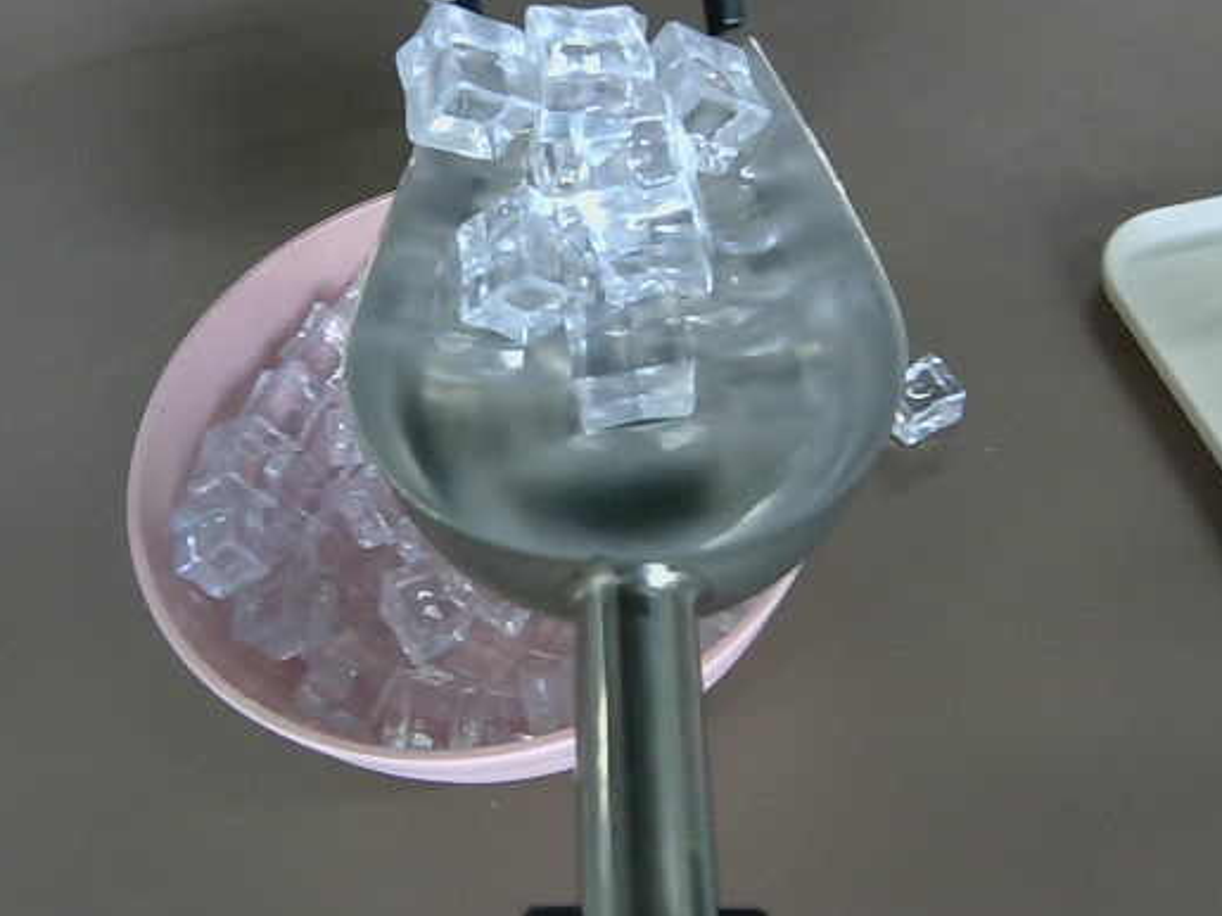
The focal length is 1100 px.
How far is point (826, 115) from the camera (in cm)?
50.7
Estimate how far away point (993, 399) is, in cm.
40.1
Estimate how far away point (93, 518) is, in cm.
41.9
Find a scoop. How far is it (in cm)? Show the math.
Location: (629, 530)
Edges: (485, 581), (896, 395)
Size in pixels = sqrt((896 - 485)^2 + (581 - 395)^2) = 451 px
Actual size ≈ 6.8 cm
Distance from the camera = focal length * actual size / size in pixels = 1100 * 6.8 / 451 = 16.6 cm
